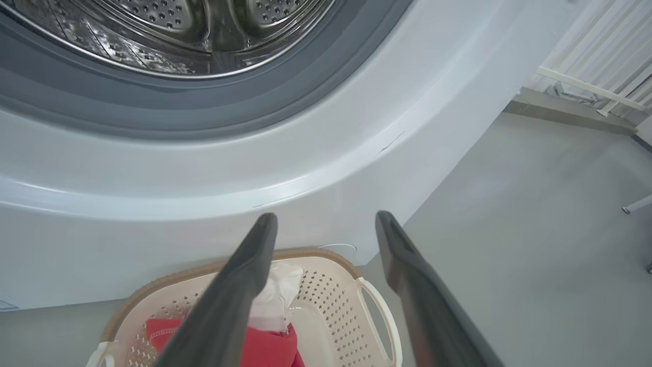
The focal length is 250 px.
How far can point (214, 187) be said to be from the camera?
0.243 meters

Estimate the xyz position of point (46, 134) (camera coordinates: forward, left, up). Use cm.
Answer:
(18.0, 21.2, 4.6)

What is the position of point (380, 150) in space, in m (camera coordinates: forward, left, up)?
(0.247, -0.055, 0.044)

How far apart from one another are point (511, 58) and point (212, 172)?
0.884 feet

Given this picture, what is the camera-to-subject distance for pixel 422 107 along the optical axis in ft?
0.717

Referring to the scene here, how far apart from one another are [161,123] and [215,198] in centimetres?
8.6

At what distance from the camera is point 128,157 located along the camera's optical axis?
0.210 m

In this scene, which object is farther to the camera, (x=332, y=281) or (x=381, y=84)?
(x=332, y=281)

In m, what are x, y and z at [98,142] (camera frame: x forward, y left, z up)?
(0.196, 0.183, 0.042)

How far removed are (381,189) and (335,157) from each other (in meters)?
0.087

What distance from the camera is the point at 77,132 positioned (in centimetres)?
18.6

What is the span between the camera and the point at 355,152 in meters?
0.244

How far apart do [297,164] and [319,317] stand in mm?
219

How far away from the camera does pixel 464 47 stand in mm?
188

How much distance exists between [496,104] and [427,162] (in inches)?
3.27

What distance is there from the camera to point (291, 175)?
0.255 m

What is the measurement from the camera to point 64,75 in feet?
0.520

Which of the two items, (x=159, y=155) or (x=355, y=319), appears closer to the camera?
(x=159, y=155)

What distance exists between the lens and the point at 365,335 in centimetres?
27.1

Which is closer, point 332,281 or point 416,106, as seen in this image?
point 416,106

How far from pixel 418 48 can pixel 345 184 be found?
0.143 meters
